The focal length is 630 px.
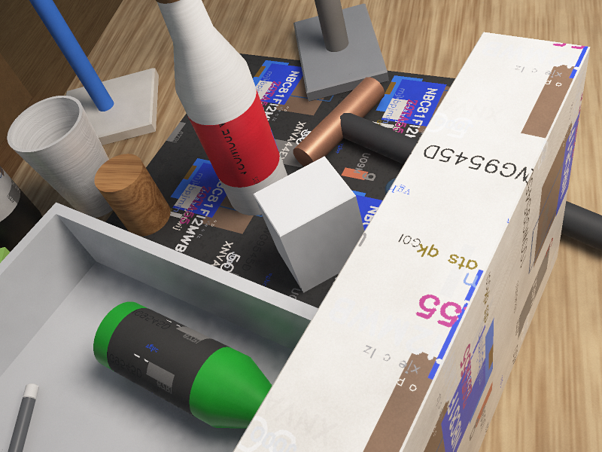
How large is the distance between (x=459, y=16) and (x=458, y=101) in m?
0.408

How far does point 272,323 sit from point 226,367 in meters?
0.050

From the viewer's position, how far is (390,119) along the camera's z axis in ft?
2.021

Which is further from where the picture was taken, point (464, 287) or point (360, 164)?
point (360, 164)

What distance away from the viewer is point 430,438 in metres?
0.265

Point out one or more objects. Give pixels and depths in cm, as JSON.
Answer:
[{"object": "box", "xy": [312, 221], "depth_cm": 46.0}, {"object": "cylinder", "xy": [132, 194], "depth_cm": 55.4}, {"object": "bottle", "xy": [181, 365], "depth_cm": 43.4}, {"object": "cup", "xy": [65, 155], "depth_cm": 55.2}]

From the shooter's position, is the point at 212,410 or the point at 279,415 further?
the point at 212,410

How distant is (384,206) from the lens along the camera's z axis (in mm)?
297

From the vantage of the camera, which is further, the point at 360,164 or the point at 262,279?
the point at 360,164

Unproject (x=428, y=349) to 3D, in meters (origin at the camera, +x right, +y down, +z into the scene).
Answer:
(0.050, 0.049, 0.248)

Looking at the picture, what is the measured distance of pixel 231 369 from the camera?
1.398 feet

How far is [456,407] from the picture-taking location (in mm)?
295

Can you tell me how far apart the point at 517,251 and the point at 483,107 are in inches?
2.98

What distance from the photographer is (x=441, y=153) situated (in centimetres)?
30.9

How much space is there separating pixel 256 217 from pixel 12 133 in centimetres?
23.2

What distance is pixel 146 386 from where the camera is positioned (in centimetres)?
45.4

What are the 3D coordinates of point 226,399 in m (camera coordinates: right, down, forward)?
(-0.050, 0.116, 0.418)

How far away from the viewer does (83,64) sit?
659mm
